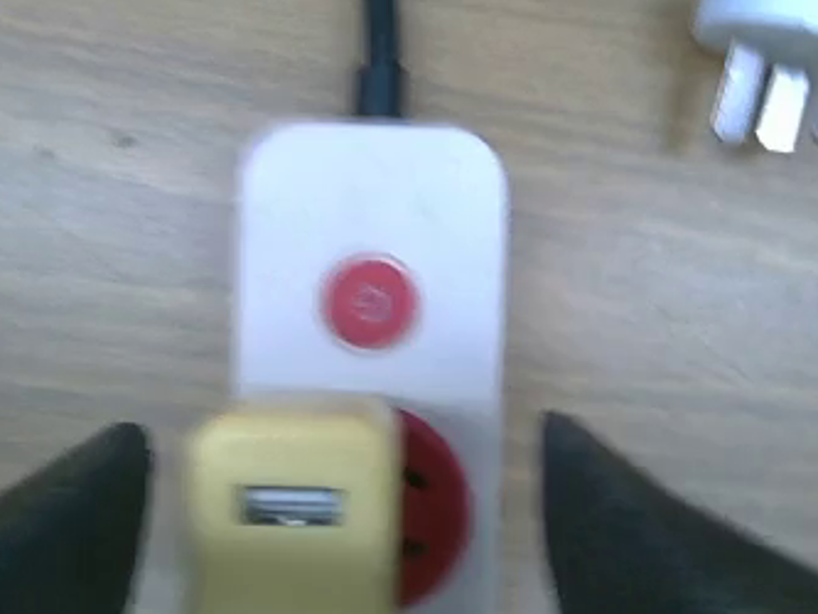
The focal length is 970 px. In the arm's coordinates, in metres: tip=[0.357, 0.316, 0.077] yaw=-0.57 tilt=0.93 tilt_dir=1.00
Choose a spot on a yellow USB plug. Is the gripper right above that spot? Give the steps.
Yellow USB plug: at (293, 568)
Going straight down, the gripper lands at: (341, 442)
Error right in the image ≈ -0.005 m
Error up in the image ≈ -0.013 m
Image right, in the arm's axes = (cos(yaw), sin(yaw)) = (cos(-0.57), sin(-0.57)) = (0.842, -0.540)
Image up, in the arm's axes = (-sin(yaw), cos(yaw)) = (0.540, 0.842)
Move = error right × image right + error up × image up = -0.005 × (0.842, -0.540) + (-0.013) × (0.540, 0.842) = (-0.011, -0.008) m
Target = tip + move = (0.357, 0.316) + (-0.011, -0.008) = (0.346, 0.308) m
Distance to move = √((-0.011)² + (-0.008)²) = 0.014 m
Lined up (within 0.02 m)? 0.014 < 0.02, so yes
